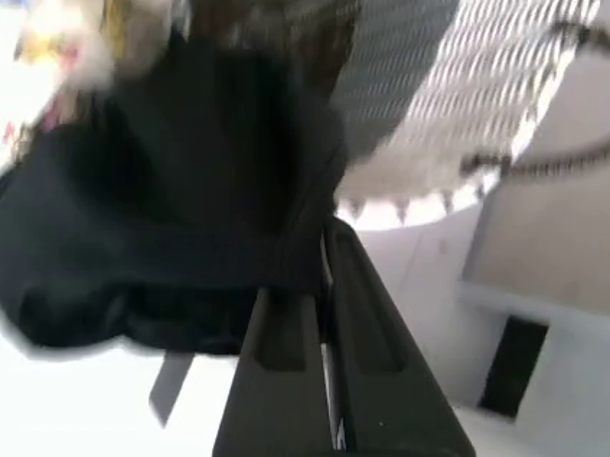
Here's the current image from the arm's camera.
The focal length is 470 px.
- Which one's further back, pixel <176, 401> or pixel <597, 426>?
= pixel <597, 426>
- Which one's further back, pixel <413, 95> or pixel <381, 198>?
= pixel <413, 95>
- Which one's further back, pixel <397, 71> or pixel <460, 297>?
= pixel <460, 297>
